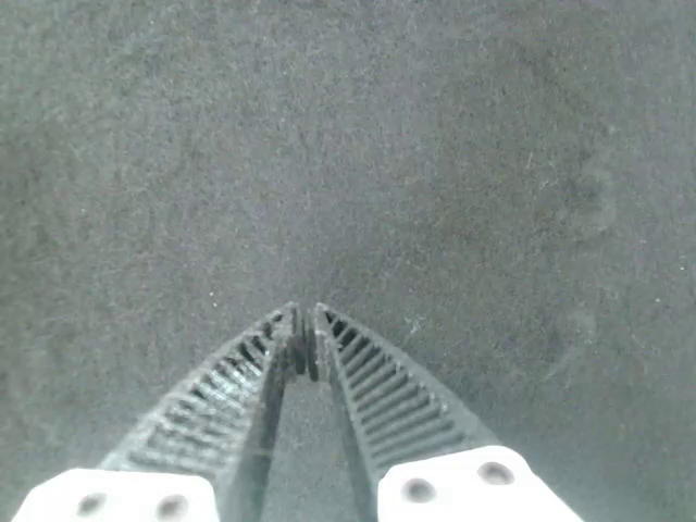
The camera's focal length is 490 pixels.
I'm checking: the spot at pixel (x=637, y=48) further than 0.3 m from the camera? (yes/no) No
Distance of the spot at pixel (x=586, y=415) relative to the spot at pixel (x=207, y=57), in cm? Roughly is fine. ~16 cm
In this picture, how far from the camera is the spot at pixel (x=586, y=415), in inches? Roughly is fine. ~6 in
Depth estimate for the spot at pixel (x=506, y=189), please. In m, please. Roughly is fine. ~0.15 m
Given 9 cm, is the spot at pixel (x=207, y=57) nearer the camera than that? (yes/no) No
